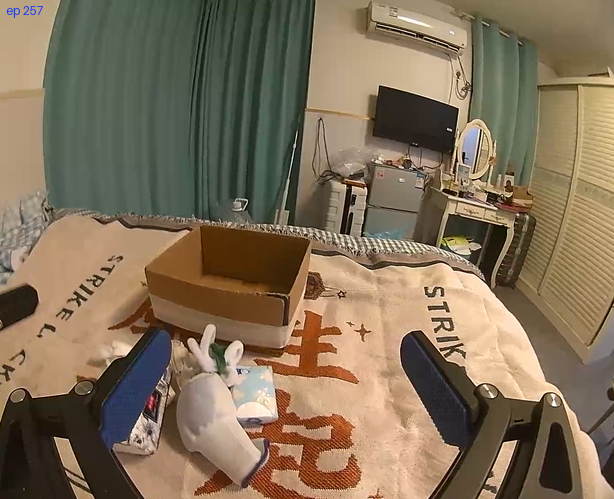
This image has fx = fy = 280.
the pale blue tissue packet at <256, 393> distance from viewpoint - 28 centimetres
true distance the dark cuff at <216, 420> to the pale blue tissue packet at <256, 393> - 7 centimetres
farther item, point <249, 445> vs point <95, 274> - Point <95, 274>
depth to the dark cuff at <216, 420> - 21 centimetres
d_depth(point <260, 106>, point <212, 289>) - 170 centimetres
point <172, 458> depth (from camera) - 20 centimetres
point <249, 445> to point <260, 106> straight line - 230 centimetres
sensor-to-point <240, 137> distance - 214 centimetres
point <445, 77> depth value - 182 centimetres
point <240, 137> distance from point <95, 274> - 194 centimetres
